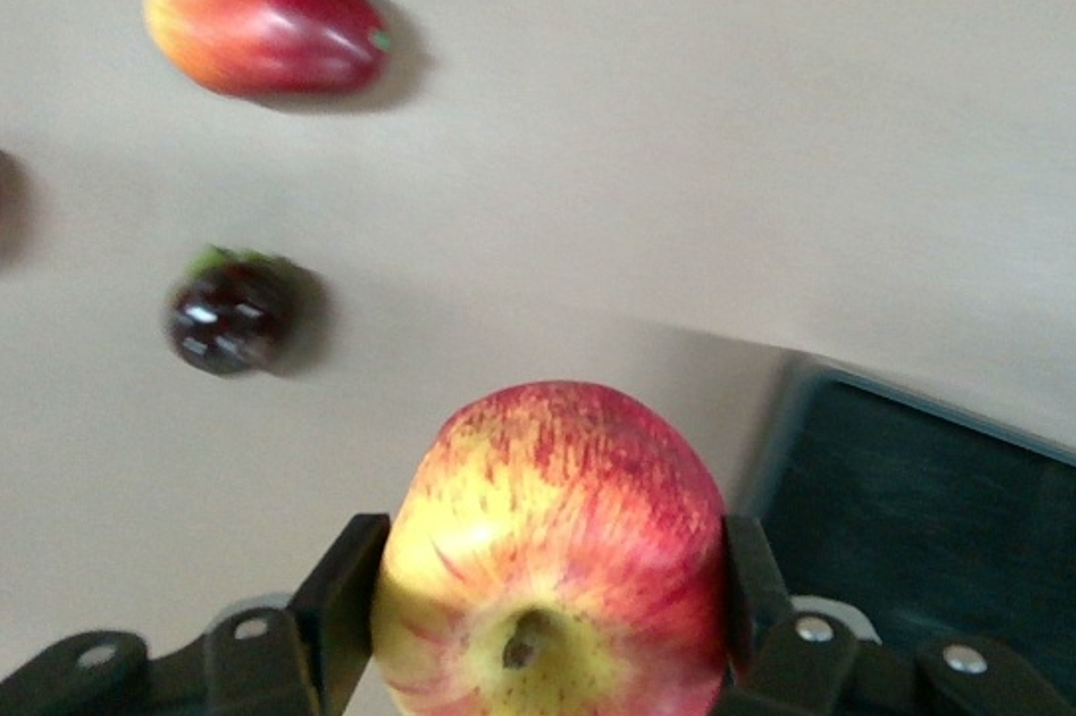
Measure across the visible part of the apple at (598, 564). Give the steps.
Physical span ~ 6.1 cm
Endpoints: (382, 564), (722, 564)
Span in the image = 722 - 382 = 340 px
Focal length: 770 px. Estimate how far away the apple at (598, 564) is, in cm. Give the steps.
Depth = focal length * physical span / span in the image = 770 * 6.1 / 340 = 13.8 cm
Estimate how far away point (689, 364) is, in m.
0.392
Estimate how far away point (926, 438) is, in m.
0.378
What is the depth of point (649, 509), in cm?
13.3
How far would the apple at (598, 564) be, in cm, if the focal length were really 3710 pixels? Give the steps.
Depth = focal length * physical span / span in the image = 3710 * 6.1 / 340 = 66.6 cm
